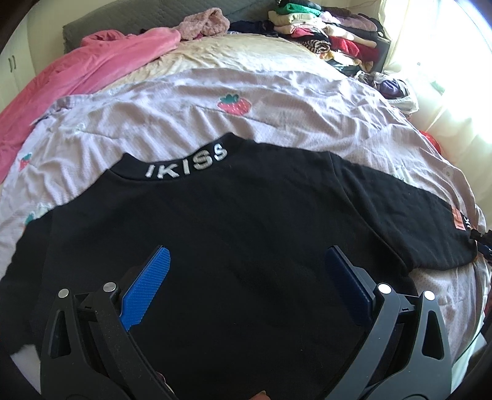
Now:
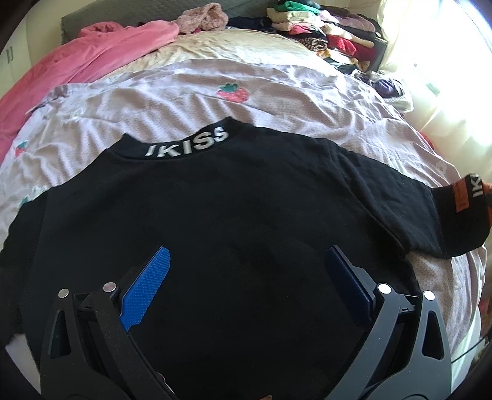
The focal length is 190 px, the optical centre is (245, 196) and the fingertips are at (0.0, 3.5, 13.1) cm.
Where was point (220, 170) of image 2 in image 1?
[220, 190]
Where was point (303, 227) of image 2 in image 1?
[304, 248]
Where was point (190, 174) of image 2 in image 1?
[191, 194]
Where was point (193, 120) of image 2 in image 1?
[193, 136]
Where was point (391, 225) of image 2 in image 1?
[394, 242]
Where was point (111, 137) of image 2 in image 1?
[112, 154]
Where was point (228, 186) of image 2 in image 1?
[228, 207]
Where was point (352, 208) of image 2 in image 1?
[354, 226]
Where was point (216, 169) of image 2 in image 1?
[216, 189]
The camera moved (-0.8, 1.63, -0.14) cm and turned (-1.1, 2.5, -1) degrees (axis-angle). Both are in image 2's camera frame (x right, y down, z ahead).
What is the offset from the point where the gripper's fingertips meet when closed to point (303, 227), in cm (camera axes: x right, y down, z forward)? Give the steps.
Same point in image 1: (304, 248)
Lens distortion: too large to triangulate
Estimated depth ≈ 16.0 cm
Right of the camera ≈ 5.1 cm
Down from the camera ≈ 2.7 cm
From the fingertips = (right, down, depth) − fingertips = (5.1, 2.7, 16.0) − (0.0, 3.5, 13.1) = (5.1, -0.8, 2.9) cm
If I closed now, would that point be between the fingertips? no
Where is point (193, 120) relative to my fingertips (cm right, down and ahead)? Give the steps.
Same point in image 1: (193, 136)
Lens distortion: too large to triangulate
Estimated depth ≈ 24.4 cm
Right of the camera ≈ -7.4 cm
Down from the camera ≈ -10.6 cm
From the fingertips = (right, down, depth) − fingertips = (-7.4, -10.6, 24.4) − (0.0, 3.5, 13.1) = (-7.4, -14.1, 11.3) cm
If I closed now, would that point be between the fingertips? no
